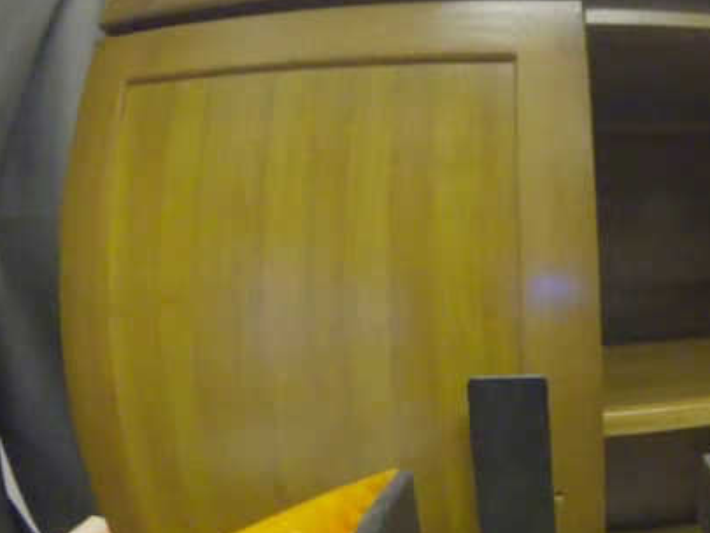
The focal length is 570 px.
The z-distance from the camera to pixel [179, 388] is 30.1 centimetres.
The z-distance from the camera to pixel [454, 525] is 27.3 centimetres.
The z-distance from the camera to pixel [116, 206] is 30.5 centimetres.
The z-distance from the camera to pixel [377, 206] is 27.4 centimetres.
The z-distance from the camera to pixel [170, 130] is 29.8 centimetres.
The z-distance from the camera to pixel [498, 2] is 25.9 centimetres.
